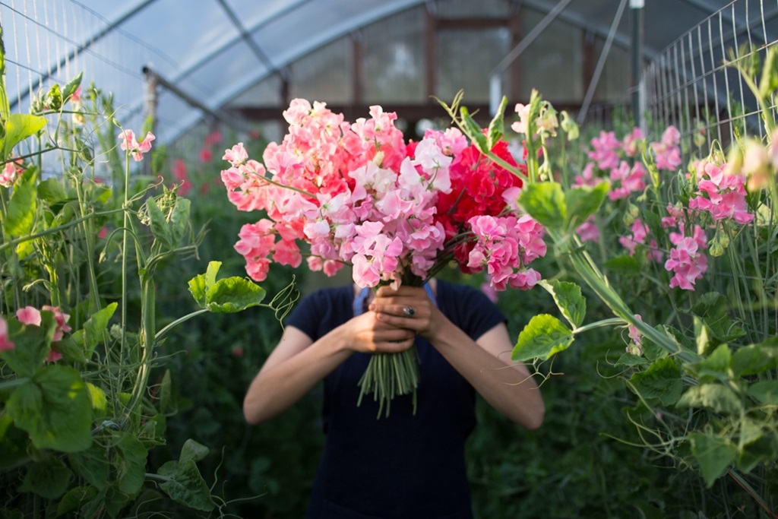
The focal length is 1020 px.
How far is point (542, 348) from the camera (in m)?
0.99
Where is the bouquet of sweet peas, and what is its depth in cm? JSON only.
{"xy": [382, 211], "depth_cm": 114.1}
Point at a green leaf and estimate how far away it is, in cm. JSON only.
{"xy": [54, 409], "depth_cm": 92.9}
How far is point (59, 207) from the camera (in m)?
1.16
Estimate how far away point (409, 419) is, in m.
1.44
